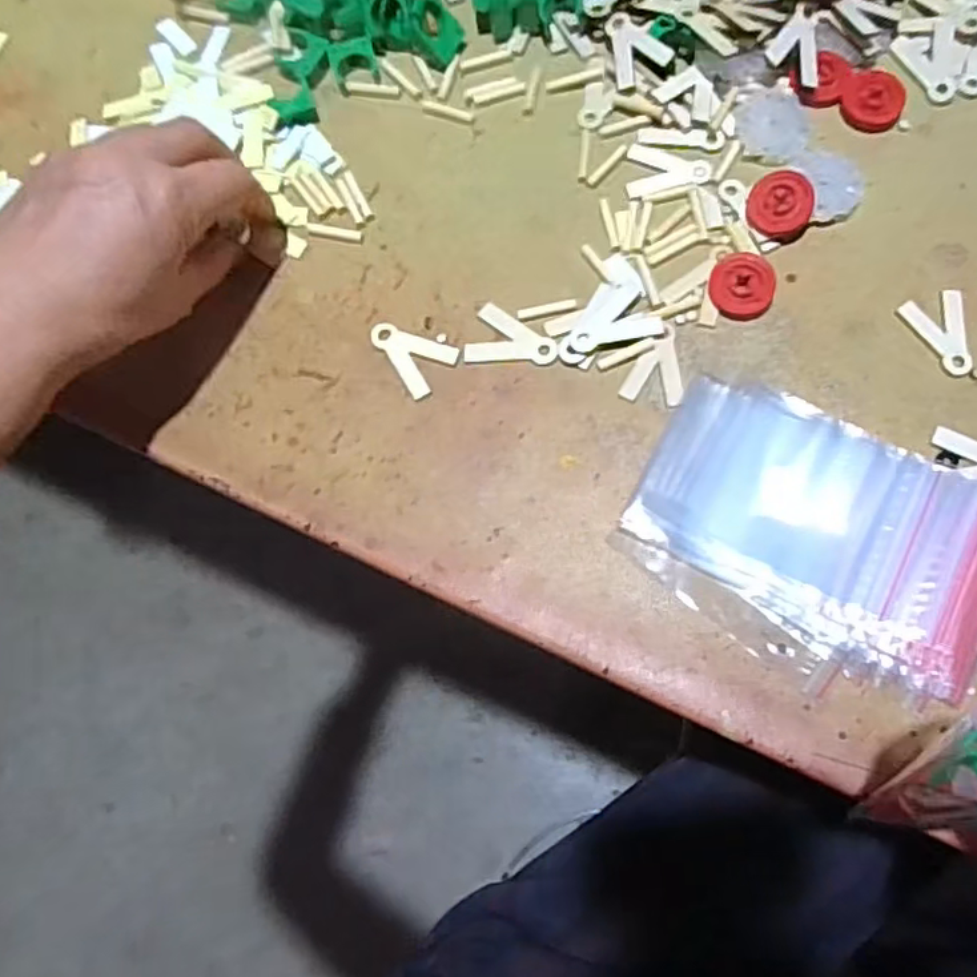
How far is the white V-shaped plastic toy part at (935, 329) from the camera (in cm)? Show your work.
Opposite edges: (945, 289), (960, 378)
Real size ~ 4.4 cm
Size in pixels = sqrt((960 - 945)**2 + (378 - 289)**2) = 90 px
Focal length ~ 770 px
Depth = focal length * real size / size in pixels = 770 * 4.4 / 90 = 37.6 cm
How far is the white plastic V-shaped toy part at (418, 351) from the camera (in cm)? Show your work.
Opposite edges: (370, 332), (431, 390)
Real size ~ 4.2 cm
Size in pixels = sqrt((431 - 370)**2 + (390 - 332)**2) = 84 px
Depth = focal length * real size / size in pixels = 770 * 4.2 / 84 = 38.5 cm
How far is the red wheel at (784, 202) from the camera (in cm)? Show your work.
Opposite edges: (780, 168), (780, 244)
Real size ~ 3.8 cm
Size in pixels = 244 - 168 = 76 px
Depth = focal length * real size / size in pixels = 770 * 3.8 / 76 = 38.5 cm
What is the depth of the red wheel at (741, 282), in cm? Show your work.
Opposite edges: (707, 286), (777, 286)
Real size ~ 3.5 cm
Size in pixels = 777 - 707 = 70 px
Depth = focal length * real size / size in pixels = 770 * 3.5 / 70 = 38.5 cm
